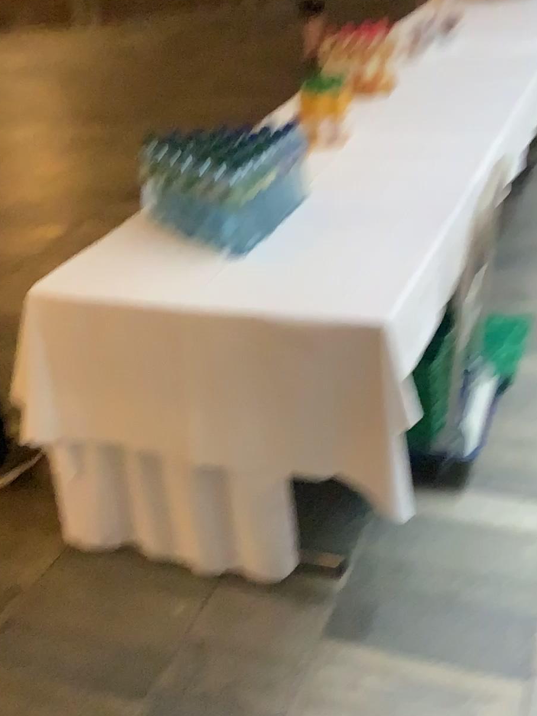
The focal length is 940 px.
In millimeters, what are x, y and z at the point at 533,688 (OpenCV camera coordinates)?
(524, 654, 1860)

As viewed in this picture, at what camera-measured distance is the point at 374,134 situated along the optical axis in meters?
2.64

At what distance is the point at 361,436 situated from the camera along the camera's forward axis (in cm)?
211

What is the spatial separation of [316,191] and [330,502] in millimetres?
763

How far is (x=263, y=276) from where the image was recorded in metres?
2.02

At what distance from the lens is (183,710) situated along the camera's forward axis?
1881 mm

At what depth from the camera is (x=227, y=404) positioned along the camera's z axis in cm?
215

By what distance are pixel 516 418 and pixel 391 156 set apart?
2.64ft

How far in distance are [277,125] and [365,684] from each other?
4.22 ft

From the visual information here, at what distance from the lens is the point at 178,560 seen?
2326 mm

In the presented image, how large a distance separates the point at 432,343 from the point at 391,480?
336 mm

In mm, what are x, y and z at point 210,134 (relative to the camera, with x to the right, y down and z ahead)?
(-144, -546, 2344)

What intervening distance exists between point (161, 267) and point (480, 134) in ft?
3.15

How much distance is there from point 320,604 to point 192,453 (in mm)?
474

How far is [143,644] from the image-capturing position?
6.75ft

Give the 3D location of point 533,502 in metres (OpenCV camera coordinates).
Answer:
(0.65, 0.36, 2.35)

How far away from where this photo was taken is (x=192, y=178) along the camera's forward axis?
2269 millimetres

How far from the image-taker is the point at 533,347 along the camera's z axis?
2.95m
